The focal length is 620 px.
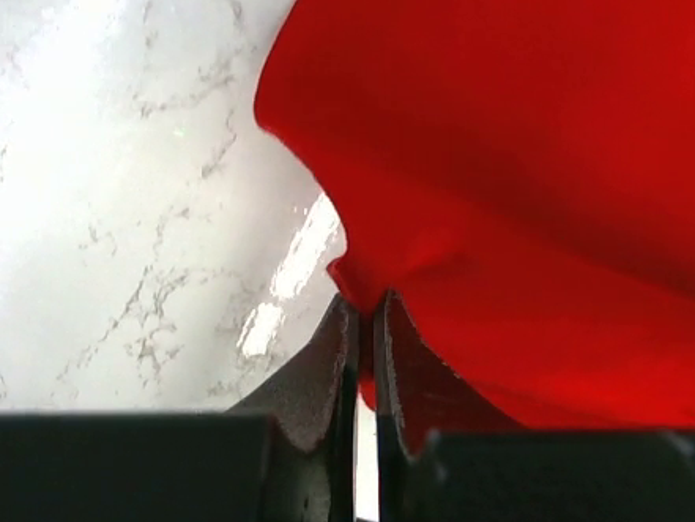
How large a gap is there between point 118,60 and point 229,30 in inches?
1.56

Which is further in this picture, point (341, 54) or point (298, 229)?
point (298, 229)

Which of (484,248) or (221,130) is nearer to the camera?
(221,130)

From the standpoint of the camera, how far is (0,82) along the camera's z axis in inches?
8.32

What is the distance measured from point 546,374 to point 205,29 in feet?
0.662

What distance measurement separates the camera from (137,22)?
21.1 cm

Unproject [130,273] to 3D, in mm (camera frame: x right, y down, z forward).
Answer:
(-87, 5, 251)

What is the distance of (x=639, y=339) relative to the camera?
11.44 inches

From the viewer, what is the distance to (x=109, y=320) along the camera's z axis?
0.847 feet

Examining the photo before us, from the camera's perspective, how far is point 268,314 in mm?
271

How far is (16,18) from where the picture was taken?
20.4 centimetres

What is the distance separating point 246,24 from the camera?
0.218 m

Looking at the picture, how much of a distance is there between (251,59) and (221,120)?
2.5cm

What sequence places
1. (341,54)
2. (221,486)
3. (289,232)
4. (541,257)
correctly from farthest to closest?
(541,257)
(289,232)
(341,54)
(221,486)

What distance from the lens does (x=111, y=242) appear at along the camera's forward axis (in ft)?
0.799

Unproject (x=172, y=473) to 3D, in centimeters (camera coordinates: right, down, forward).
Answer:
(-0.9, 1.1, 3.3)

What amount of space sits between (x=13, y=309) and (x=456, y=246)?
0.179 meters

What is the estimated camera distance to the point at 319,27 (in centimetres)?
22.2

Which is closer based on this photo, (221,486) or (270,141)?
(221,486)

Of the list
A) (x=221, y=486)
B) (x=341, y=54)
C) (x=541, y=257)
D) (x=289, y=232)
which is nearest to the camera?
(x=221, y=486)

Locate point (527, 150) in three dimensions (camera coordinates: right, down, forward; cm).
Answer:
(7.7, -4.7, 25.9)

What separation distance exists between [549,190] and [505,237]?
2.9 centimetres

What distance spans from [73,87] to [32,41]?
0.019 m
